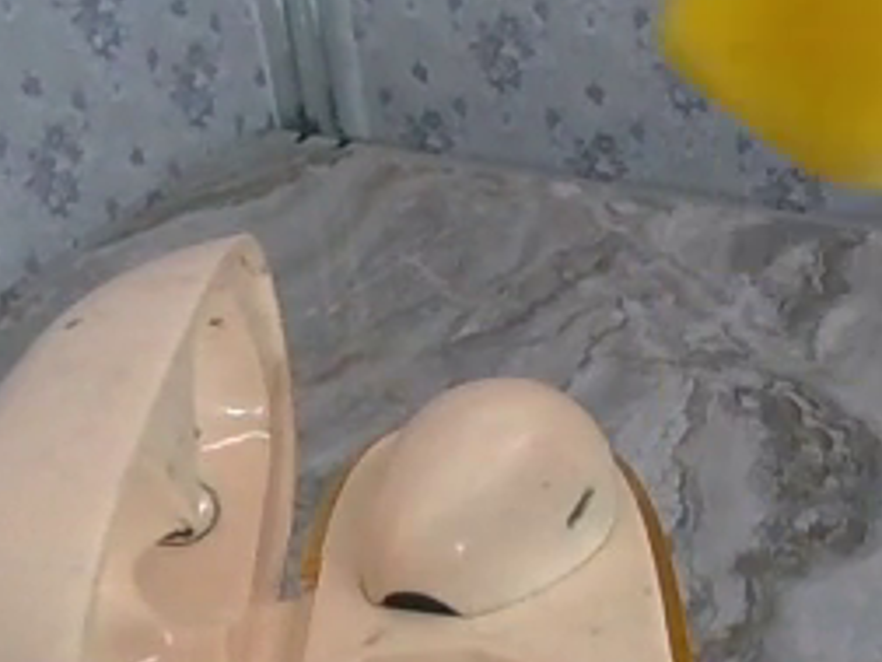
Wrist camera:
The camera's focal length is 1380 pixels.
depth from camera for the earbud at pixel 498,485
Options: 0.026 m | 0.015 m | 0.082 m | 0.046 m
0.082 m
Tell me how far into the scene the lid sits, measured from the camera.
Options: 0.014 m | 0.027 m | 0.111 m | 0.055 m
0.055 m
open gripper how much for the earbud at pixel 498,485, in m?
0.015 m.
